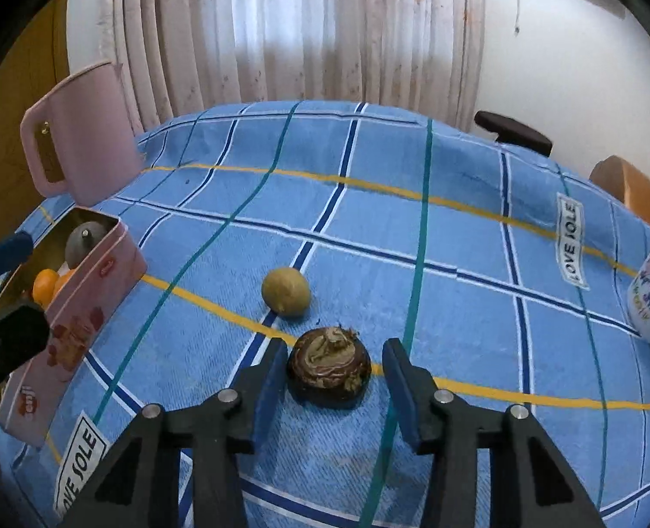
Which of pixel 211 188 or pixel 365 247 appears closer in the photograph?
pixel 365 247

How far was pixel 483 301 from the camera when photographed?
0.15m

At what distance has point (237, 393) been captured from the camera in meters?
0.07

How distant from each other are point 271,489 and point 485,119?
77.83 inches

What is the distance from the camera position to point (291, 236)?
0.19 meters

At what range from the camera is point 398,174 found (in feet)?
0.74

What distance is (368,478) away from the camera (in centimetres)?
8.5

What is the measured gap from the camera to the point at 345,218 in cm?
20.6

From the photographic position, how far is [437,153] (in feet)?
0.70

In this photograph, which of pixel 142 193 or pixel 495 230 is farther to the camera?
pixel 142 193

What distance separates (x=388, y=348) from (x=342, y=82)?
1305 millimetres

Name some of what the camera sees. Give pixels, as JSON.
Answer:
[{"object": "curtain", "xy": [352, 36]}, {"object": "pink tin", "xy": [93, 277]}]

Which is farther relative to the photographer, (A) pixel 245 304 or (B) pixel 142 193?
(B) pixel 142 193

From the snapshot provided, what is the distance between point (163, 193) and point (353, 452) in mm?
316

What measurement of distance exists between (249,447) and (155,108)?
1.02m

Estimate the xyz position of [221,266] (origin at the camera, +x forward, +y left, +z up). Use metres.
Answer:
(0.175, 0.072, -0.001)

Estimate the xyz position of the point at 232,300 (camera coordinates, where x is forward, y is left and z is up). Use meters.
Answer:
(0.155, 0.057, -0.022)

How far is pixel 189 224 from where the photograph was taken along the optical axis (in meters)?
0.21
